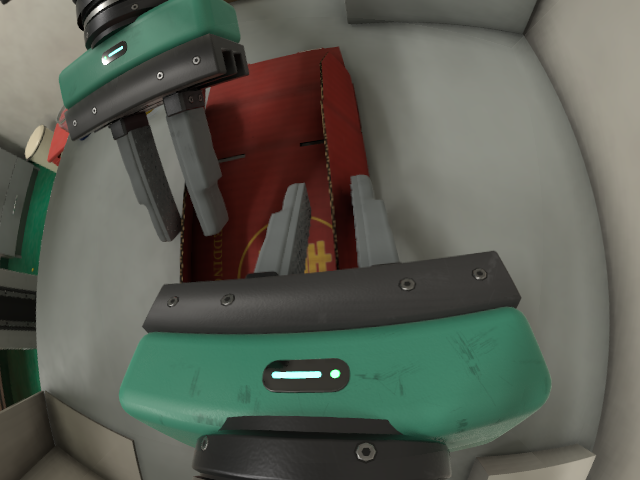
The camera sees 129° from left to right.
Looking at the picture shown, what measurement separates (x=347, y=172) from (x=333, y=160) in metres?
0.015

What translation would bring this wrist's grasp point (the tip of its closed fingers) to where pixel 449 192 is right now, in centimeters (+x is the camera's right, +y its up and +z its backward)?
(8.6, 0.7, -2.3)

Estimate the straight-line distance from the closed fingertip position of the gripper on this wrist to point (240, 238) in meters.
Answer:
0.080

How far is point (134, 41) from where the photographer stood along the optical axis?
0.304 ft

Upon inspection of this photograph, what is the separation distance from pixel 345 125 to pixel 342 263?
98 mm

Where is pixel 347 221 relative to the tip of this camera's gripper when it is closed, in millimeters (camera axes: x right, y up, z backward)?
(9, -16, 7)

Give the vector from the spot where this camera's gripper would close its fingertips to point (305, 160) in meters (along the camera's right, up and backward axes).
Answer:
(-0.017, 0.033, -0.044)

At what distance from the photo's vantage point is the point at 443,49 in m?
0.214

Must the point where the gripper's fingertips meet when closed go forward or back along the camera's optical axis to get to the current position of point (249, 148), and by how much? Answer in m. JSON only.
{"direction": "forward", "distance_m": 0.056}

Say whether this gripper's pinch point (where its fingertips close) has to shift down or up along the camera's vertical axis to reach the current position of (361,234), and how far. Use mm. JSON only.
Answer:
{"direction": "down", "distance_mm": 24}

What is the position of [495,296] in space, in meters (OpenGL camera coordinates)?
(0.044, -0.014, -0.061)

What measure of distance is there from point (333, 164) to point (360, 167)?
0.037 metres

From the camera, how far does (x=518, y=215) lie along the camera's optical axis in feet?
0.569

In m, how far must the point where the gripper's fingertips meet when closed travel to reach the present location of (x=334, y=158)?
0.021

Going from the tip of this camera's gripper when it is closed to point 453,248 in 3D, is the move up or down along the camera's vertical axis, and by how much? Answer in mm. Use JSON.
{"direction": "down", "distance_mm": 32}

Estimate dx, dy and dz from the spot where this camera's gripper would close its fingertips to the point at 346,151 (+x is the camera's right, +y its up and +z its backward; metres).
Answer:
(0.011, 0.030, -0.011)

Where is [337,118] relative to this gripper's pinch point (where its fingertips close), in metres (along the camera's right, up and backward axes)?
(0.005, 0.053, -0.012)

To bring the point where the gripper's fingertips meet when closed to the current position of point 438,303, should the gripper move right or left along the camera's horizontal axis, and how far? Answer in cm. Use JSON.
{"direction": "right", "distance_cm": 2.3}

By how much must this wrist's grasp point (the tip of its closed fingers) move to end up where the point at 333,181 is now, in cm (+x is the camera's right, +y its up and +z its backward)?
(0.1, 0.5, 1.0)

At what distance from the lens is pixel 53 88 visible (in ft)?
3.214
